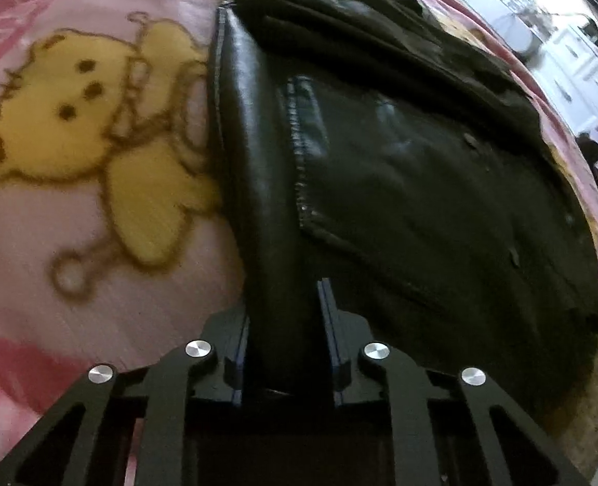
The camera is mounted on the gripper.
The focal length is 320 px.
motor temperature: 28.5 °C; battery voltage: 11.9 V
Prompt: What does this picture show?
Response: It shows a black gripper at the edge of a dark, leather-like garment spread on a pink blanket with a cartoon bear on it.

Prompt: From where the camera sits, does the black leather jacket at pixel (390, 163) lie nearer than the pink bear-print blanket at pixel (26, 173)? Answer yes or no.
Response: no

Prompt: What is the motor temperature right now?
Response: 28.5 °C

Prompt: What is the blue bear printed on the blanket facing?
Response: The bear on the blanket is yellow with brown outlines, not blue, and its face is turned toward the viewer.

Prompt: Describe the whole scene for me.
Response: A dark, shiny garment with visible stitching lies on a pink blanket printed with a yellow cartoon bear. The black jaws of a gripper reach in from the bottom edge, near a fold of the garment. Some white furniture that looks like drawers is visible in the top right corner.

